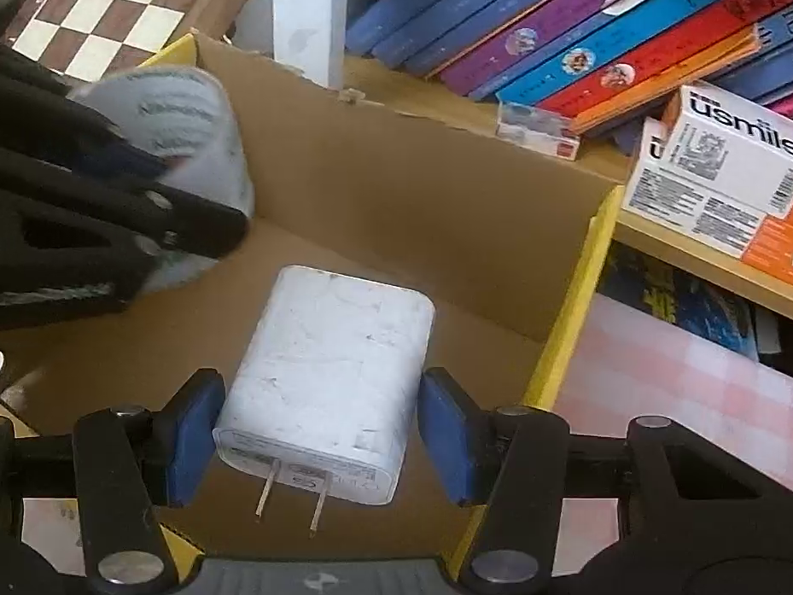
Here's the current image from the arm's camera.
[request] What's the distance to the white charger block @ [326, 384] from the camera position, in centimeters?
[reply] about 13.2 cm
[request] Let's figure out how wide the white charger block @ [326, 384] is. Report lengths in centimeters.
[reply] about 3.8 cm
